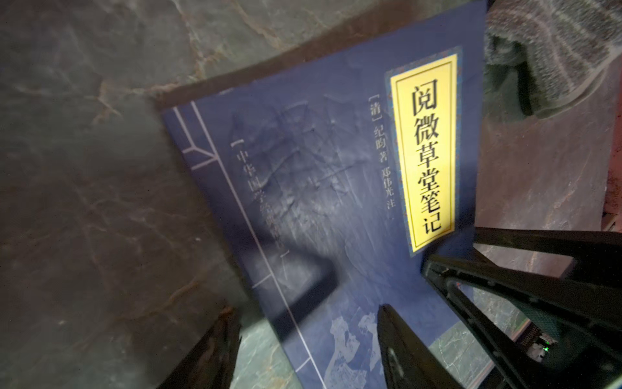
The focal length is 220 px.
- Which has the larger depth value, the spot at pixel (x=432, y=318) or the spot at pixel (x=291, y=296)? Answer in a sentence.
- For the spot at pixel (x=432, y=318) versus the spot at pixel (x=291, y=296), the deeper object is the spot at pixel (x=432, y=318).
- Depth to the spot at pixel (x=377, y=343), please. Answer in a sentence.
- The spot at pixel (x=377, y=343) appears at a camera distance of 13.2 centimetres.
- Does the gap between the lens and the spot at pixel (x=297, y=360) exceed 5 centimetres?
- yes
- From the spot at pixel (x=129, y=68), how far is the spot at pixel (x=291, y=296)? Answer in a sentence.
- The segment joining the spot at pixel (x=129, y=68) and the spot at pixel (x=291, y=296) has a length of 10.3 centimetres.
